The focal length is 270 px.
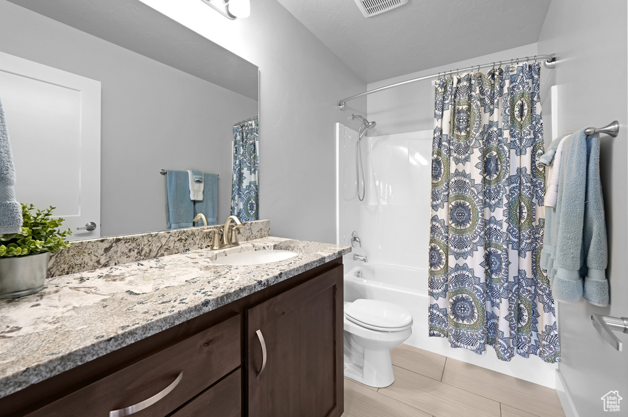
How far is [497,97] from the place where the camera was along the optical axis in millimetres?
1863

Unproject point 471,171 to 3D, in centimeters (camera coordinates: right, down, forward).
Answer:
(108, -25, 187)

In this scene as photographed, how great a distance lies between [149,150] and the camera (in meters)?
1.12

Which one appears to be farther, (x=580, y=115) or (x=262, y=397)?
(x=580, y=115)

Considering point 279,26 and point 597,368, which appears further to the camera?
point 279,26

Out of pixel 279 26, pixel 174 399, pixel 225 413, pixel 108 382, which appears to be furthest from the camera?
pixel 279 26

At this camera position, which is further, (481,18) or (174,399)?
(481,18)

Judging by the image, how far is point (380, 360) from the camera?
1782mm

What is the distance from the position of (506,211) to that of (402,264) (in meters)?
1.20

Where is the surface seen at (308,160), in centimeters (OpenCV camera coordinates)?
(-4, -37, 206)

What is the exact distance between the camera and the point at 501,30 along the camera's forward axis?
2.03m

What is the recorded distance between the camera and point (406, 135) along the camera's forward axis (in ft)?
9.12

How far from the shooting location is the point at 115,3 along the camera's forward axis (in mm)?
1033

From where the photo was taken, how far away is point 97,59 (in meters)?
0.97

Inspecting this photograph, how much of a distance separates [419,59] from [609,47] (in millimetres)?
1724

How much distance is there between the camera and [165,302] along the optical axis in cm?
66

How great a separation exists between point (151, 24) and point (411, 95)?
2.34 metres

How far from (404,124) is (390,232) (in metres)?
1.14

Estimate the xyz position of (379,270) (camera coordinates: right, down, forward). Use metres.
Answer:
(0.68, 0.65, 2.81)

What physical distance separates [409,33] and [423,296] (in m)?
2.04

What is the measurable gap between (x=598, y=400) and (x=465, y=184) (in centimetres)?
124

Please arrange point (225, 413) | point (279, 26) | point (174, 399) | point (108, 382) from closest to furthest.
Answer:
point (108, 382)
point (174, 399)
point (225, 413)
point (279, 26)

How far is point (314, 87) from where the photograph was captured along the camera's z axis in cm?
214
